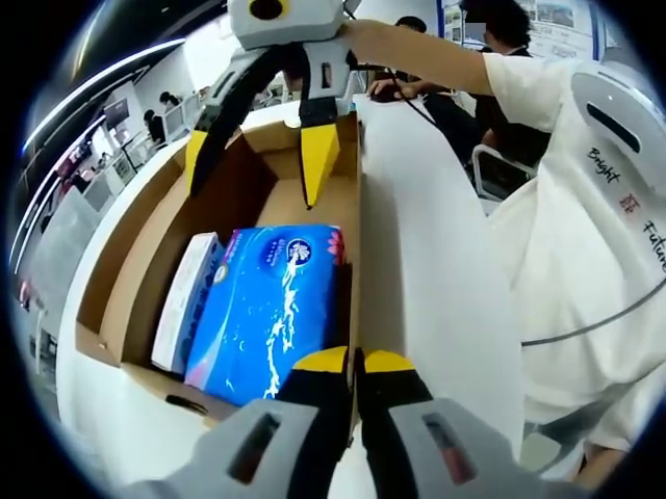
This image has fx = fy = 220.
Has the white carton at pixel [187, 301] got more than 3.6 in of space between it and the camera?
Yep.

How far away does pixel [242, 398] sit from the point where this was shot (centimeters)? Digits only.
9.2

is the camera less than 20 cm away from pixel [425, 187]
Nope.

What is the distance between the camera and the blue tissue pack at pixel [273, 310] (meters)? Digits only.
0.122

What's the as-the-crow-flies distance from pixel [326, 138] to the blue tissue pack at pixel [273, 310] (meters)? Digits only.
0.104

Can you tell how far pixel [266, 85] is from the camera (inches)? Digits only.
5.5

